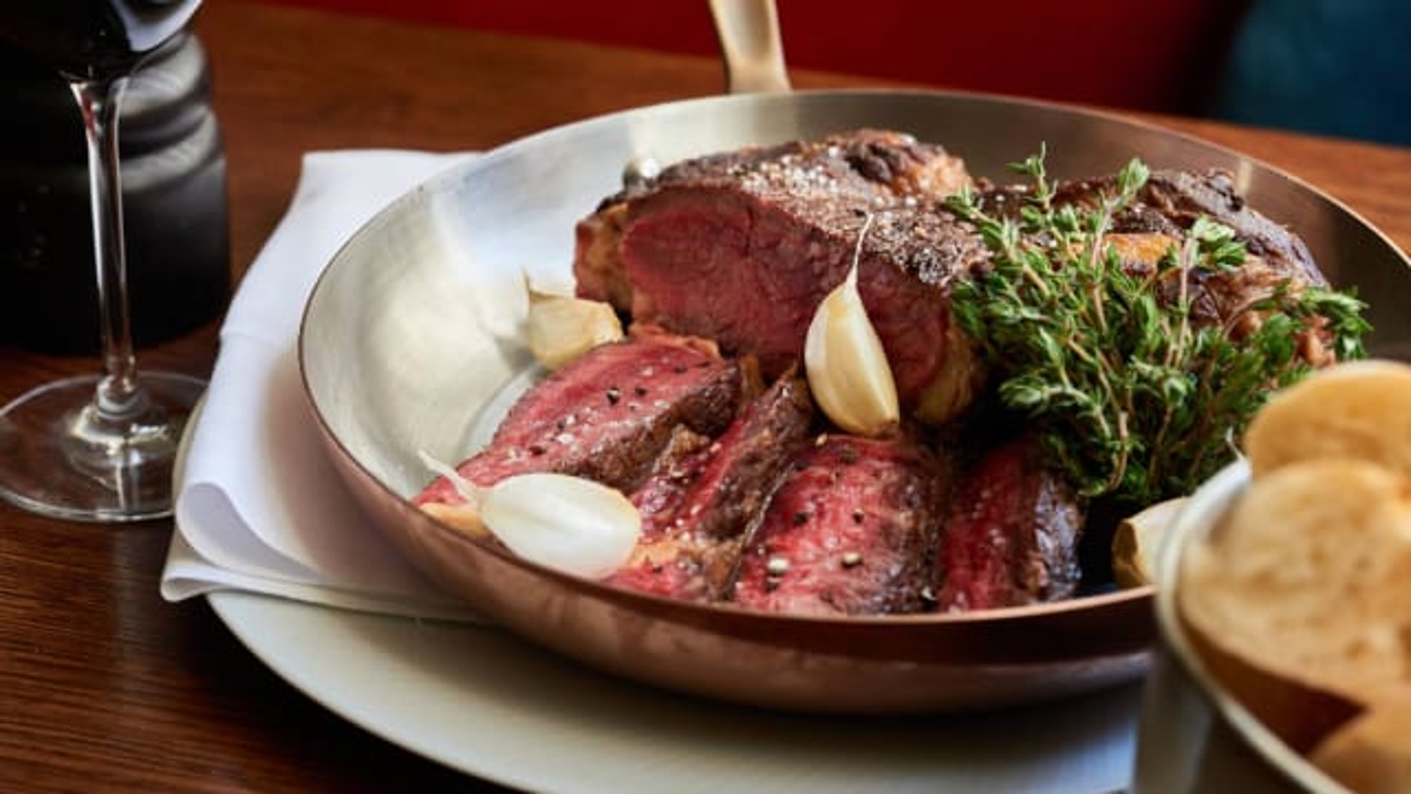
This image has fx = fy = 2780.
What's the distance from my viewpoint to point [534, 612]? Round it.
The depth is 61 centimetres.

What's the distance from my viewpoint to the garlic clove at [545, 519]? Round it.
The depth is 64 centimetres.

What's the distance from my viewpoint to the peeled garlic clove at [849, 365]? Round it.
The depth is 71 centimetres.

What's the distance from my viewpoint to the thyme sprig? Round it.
The depth is 68 centimetres.

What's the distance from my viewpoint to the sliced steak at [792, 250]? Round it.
The depth is 75 centimetres.

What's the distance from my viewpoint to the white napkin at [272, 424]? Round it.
The depth is 72 centimetres.

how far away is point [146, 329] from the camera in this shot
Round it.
That's 81 centimetres.

